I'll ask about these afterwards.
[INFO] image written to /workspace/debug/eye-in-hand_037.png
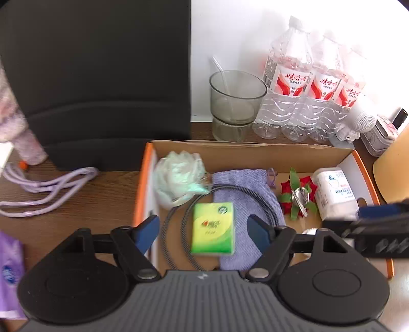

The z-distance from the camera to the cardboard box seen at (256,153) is 252 millimetres.
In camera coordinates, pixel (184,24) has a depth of 120 millimetres.
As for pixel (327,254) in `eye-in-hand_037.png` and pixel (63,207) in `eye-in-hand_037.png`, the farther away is pixel (63,207) in `eye-in-hand_037.png`.
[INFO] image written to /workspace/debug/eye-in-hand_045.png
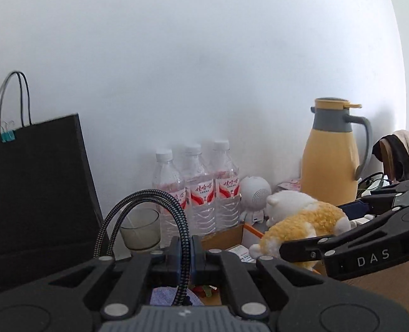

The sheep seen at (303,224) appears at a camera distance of 189 millimetres.
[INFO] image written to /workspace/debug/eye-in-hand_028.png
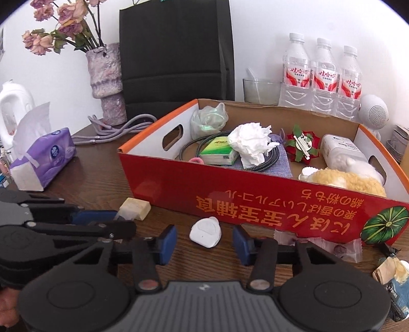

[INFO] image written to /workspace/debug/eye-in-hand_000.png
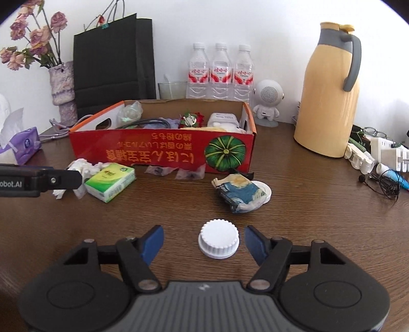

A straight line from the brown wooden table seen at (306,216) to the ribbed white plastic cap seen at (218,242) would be 126 millimetres long.
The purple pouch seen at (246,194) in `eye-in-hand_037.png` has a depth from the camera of 258 millimetres.
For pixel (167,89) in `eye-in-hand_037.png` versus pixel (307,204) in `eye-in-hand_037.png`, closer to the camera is pixel (167,89) in `eye-in-hand_037.png`.
